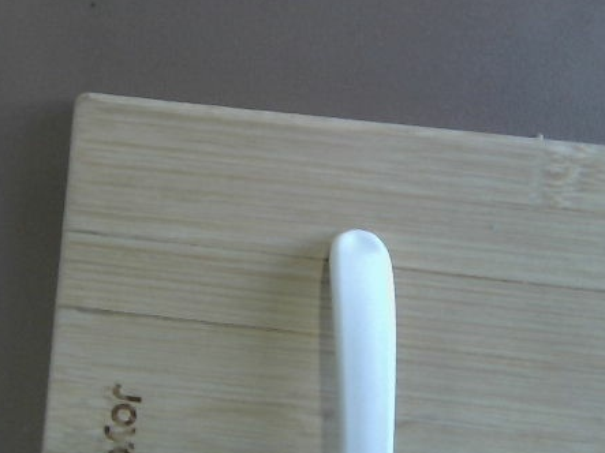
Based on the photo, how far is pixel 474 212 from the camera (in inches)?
7.34

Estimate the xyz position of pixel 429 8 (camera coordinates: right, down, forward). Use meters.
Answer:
(0.040, -0.068, 0.197)

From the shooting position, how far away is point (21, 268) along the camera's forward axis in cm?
20.2

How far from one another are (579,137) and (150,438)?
161mm

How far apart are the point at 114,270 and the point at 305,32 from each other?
0.094 m

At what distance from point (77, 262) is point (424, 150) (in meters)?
0.107

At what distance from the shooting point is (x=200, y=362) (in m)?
0.188

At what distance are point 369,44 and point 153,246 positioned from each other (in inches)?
3.61

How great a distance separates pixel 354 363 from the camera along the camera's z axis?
6.78 inches

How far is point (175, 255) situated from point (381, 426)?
0.074 metres

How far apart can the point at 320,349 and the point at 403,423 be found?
0.033 m

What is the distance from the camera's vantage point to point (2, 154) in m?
0.198

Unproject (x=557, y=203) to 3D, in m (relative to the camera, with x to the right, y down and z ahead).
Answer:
(0.074, -0.007, 0.187)

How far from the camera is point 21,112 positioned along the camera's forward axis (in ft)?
0.646

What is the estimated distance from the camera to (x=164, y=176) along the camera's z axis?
7.20 inches

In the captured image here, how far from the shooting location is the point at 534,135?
202 mm

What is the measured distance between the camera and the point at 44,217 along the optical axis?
7.89 inches

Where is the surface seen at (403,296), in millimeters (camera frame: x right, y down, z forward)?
(29, 20, 188)
